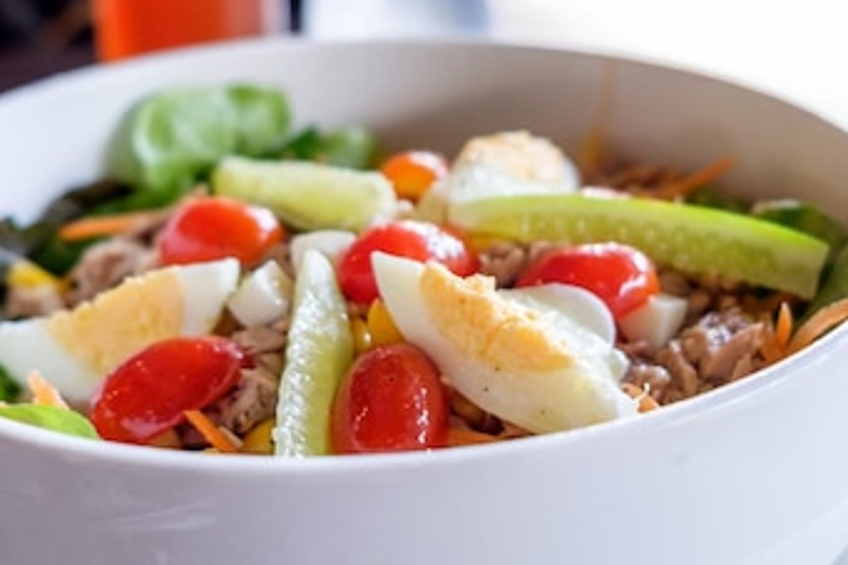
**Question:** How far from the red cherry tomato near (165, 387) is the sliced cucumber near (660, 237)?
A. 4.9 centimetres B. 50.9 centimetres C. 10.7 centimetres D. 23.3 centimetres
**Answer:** C

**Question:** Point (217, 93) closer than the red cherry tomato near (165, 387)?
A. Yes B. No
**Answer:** B

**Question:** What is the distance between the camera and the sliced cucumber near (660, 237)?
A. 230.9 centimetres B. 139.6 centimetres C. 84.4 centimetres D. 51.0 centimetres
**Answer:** D

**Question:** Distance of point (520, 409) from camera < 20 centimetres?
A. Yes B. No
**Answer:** B

